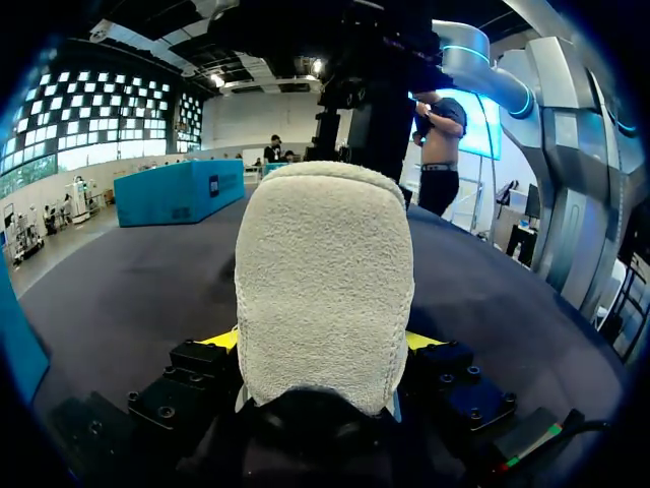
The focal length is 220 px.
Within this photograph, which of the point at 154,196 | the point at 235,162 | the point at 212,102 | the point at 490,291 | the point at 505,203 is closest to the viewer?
the point at 490,291

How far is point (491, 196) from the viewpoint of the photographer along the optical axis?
2489 mm

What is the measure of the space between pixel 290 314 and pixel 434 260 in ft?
0.934

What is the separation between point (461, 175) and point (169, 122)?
766.6cm

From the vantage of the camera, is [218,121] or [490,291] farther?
[218,121]

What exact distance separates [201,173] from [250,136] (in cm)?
697.0

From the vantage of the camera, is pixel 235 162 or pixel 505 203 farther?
pixel 505 203

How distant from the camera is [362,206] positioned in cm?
6.0

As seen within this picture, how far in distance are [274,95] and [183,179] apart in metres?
7.296

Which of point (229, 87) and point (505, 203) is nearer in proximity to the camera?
point (505, 203)

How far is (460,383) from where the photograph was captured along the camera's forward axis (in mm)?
50

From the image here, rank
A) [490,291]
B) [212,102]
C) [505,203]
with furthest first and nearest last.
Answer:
[212,102] → [505,203] → [490,291]

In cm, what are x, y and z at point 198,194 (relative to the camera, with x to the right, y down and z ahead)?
(-28.0, -12.3, 41.5)

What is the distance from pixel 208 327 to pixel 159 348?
0.156 ft

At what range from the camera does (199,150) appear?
589.8 cm

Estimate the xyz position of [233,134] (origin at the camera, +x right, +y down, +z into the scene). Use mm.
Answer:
(-2991, -3806, 5972)

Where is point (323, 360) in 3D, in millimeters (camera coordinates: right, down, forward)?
(0, 33, 58)

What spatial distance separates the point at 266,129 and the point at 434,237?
7142 millimetres

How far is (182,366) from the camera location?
5.8 cm

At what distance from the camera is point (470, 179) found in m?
2.568

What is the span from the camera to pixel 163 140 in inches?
179.55

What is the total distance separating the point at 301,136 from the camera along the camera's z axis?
6158 millimetres

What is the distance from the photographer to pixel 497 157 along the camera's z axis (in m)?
1.424
